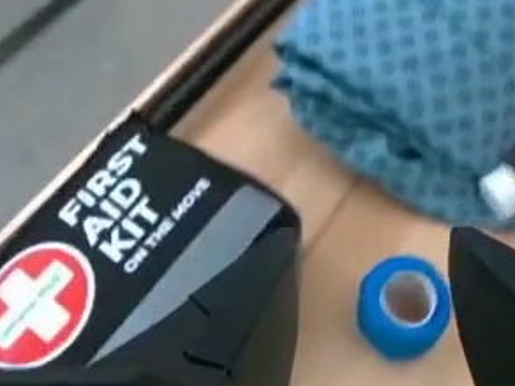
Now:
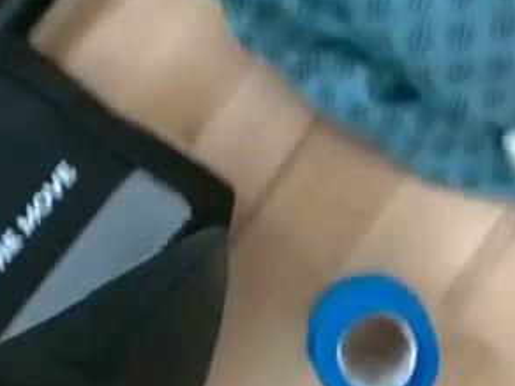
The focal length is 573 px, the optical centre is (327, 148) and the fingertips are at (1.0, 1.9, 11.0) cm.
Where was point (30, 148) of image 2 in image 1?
[182, 171]
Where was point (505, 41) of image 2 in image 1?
[467, 107]
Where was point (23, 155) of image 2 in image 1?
[177, 175]
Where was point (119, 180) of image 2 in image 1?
[235, 189]
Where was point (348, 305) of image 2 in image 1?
[387, 269]
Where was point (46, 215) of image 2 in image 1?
[190, 208]
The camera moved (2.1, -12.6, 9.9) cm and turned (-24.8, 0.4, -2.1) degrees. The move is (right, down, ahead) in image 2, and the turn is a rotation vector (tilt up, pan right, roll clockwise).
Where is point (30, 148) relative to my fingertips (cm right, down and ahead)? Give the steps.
Match in image 1: (182, 171)
Lens distortion: small
With the camera's turn undone = (182, 171) rotated by (24.8, -0.4, 2.1) degrees = (169, -96)
Shift in y = -96 − 148 = -244 px
Pixels from centre = -96 − 148 = -244 px
Depth = (focal length × move down − pixels from centre × move ahead) ÷ shift = (573 × (-12.6) − (-244) × 9.9) ÷ (-244) = (-7219.8 − (-2415.6)) ÷ (-244) = -4804.2 ÷ (-244) = 19.7 cm
Right of the camera = (x − centre x) × depth ÷ focal length = (30 − 327) × 19.7 ÷ 573 = -10.2 cm
Down from the camera = (y − centre y) × depth ÷ focal length = (148 − 148) × 19.7 ÷ 573 = 0.0 cm
From the fingertips = (right, down, depth) − fingertips = (-10.2, 0.0, 19.7) − (1.0, 1.9, 11.0) = (-11.2, -1.9, 8.7) cm
Between the fingers? no
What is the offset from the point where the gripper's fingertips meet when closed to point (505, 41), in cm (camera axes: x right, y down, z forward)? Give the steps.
Match in image 1: (467, 107)
Lens distortion: small
With the camera's turn undone = (467, 107) rotated by (24.8, -0.4, 2.1) degrees = (488, -162)
Shift in y = -162 − 41 = -203 px
Pixels from centre = -162 − 148 = -310 px
Depth = (focal length × move down − pixels from centre × move ahead) ÷ shift = (573 × (-12.6) − (-310) × 9.9) ÷ (-203) = (-7219.8 − (-3069)) ÷ (-203) = -4150.8 ÷ (-203) = 20.4 cm
Right of the camera = (x − centre x) × depth ÷ focal length = (505 − 327) × 20.4 ÷ 573 = 6.3 cm
Down from the camera = (y − centre y) × depth ÷ focal length = (41 − 148) × 20.4 ÷ 573 = -3.8 cm
From the fingertips = (right, down, depth) − fingertips = (6.3, -3.8, 20.4) − (1.0, 1.9, 11.0) = (5.3, -5.7, 9.4) cm
Between the fingers? no
